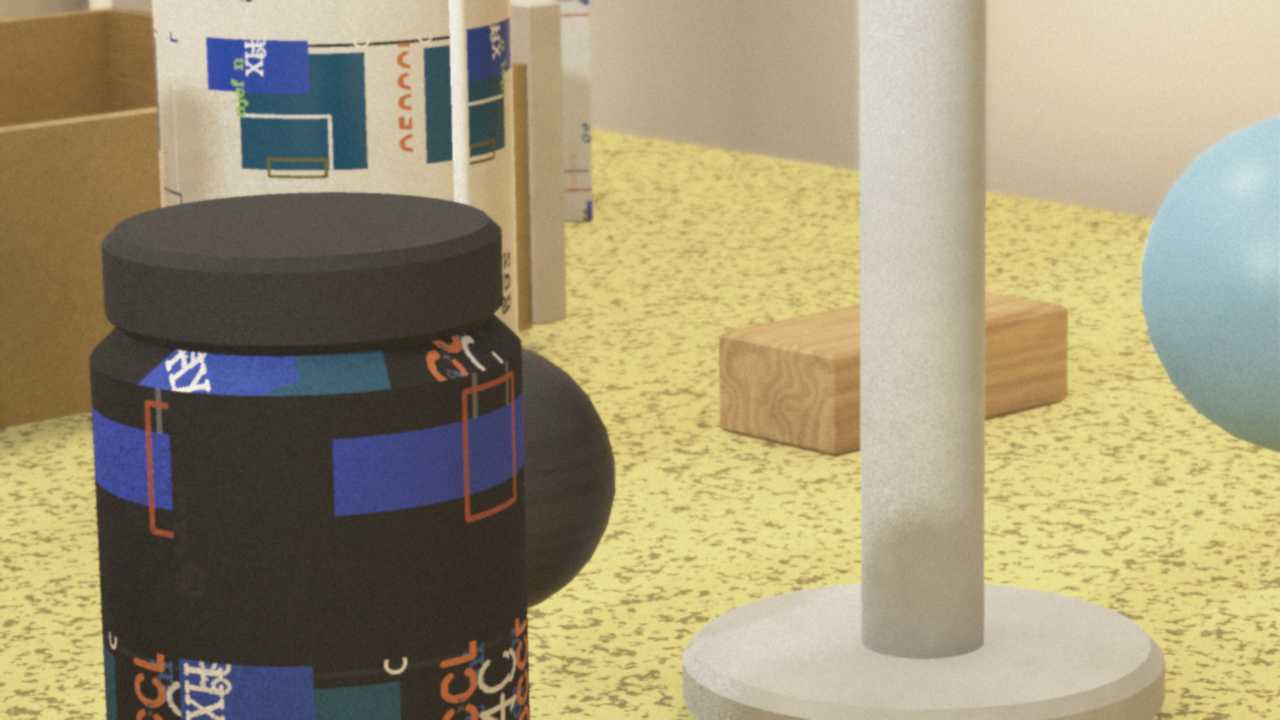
Q: Any idea how far the jar seen at <310, 463> is from the point at <1020, 422>?
A: Approx. 51.3 centimeters
Q: Which sits closer to the camera, the jar seen at <310, 463> or the point at <437, 103>, in this frame?
A: The jar seen at <310, 463>
Q: Quick one: depth of the point at <425, 684>?
A: Approx. 57.1 centimeters
Q: What's the depth to the point at <1003, 570>?
A: Approx. 89.6 centimeters
Q: Estimate the distance between the camera and the point at <430, 226>.
A: Approx. 58.0 centimeters
Q: Which is nearer to us in this shot, the point at <721, 711> or the point at <149, 167>?
A: The point at <721, 711>
Q: how far between the point at <721, 711> and the point at <430, 226>
A: Approx. 21.2 centimeters
Q: What is the distance between the camera and the point at <1020, 422>?
A: Approx. 104.7 centimeters
